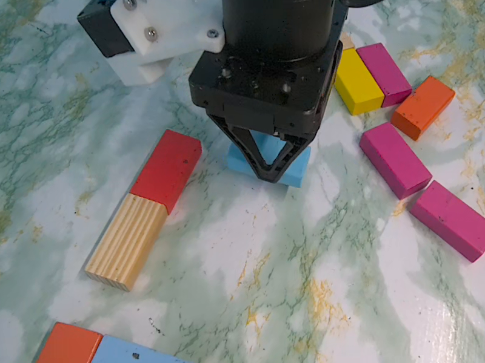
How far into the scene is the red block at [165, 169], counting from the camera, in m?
0.304 m, roughly.

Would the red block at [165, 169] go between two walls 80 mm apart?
yep

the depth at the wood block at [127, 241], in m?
I'd say 0.274 m.

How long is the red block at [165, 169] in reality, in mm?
57 mm.

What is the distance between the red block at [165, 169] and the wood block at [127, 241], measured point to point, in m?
0.061 m

